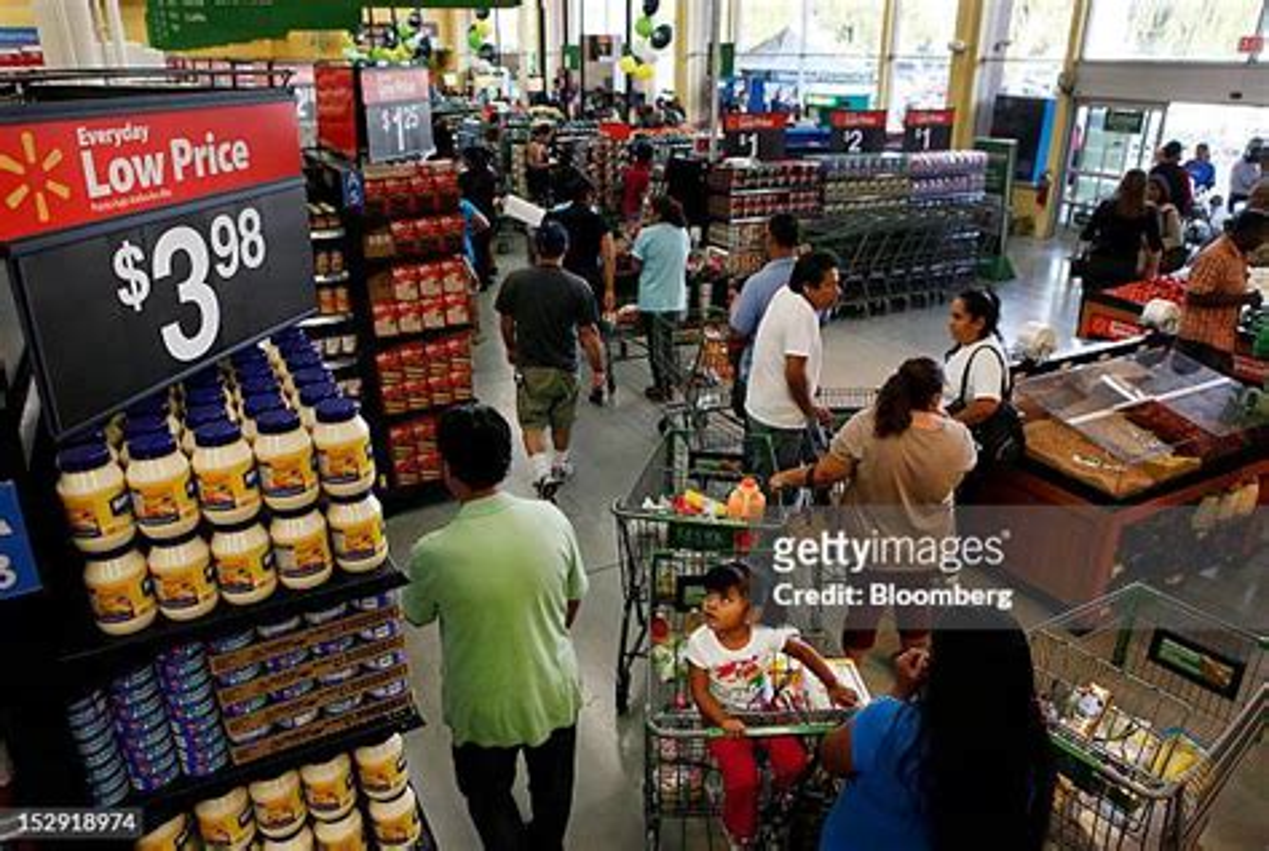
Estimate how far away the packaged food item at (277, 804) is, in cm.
230.3
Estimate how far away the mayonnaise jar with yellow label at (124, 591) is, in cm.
193.3
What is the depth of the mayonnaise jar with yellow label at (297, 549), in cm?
215.2
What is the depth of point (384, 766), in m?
2.44
